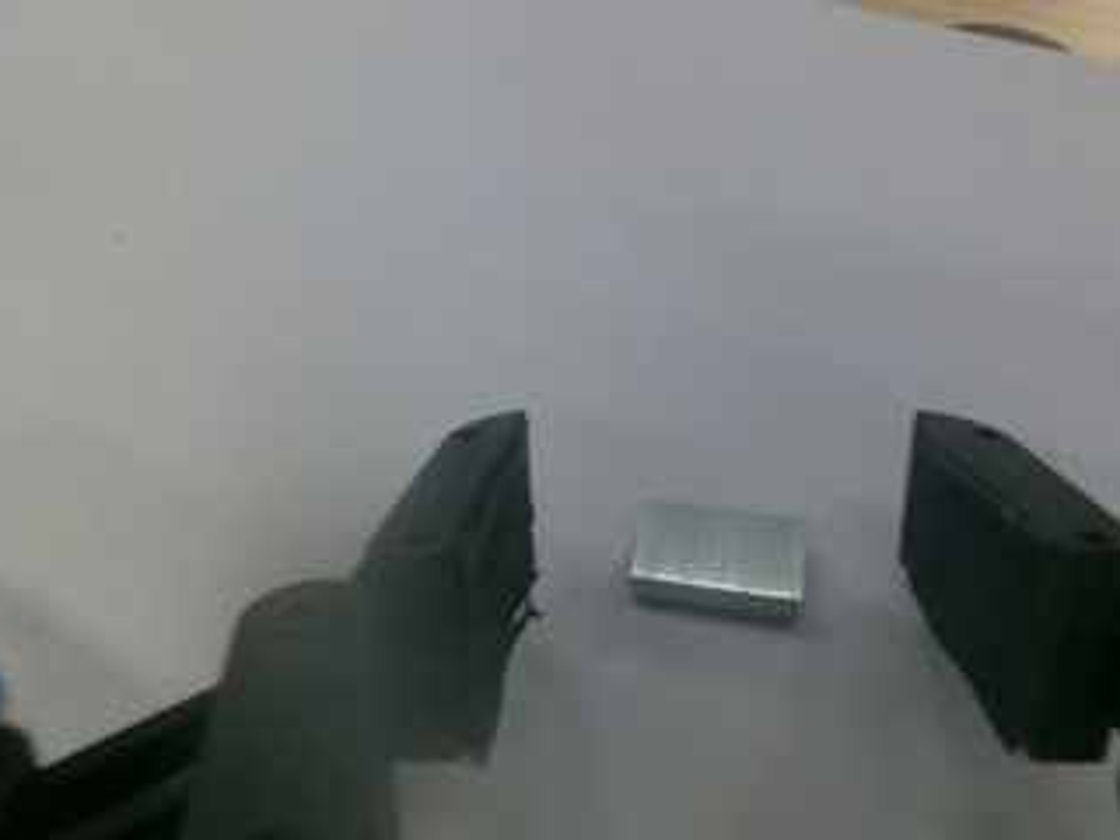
Input: How far away from the viewer does the small staple block @ (719, 561) sit? A rough figure will do. Use a full sentence.
Output: The small staple block @ (719, 561) is at a depth of 11 cm.
Input: Actual length of the small staple block @ (719, 561), please. A rough figure will do. Use a full sentence.
Output: The length of the small staple block @ (719, 561) is about 2 cm.
